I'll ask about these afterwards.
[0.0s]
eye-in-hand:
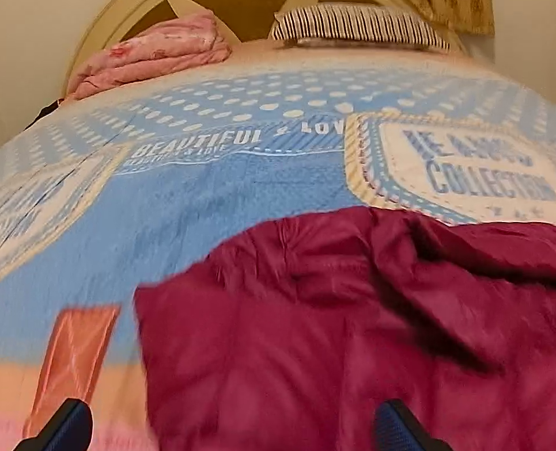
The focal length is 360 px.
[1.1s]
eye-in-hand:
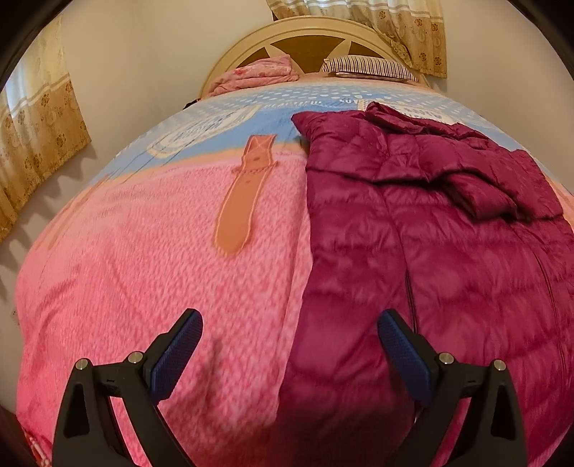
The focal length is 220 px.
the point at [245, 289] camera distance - 15.3cm
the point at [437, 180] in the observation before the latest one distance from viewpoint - 31.9cm
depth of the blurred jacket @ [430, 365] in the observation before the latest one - 13.1cm
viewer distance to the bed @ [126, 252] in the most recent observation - 19.7cm
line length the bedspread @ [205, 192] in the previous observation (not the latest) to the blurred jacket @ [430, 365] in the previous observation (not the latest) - 24.3cm
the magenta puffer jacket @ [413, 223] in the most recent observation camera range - 14.9cm
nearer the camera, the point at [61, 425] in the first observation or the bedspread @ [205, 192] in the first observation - the point at [61, 425] in the first observation
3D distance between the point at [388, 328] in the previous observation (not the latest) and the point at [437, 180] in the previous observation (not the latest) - 22.3cm
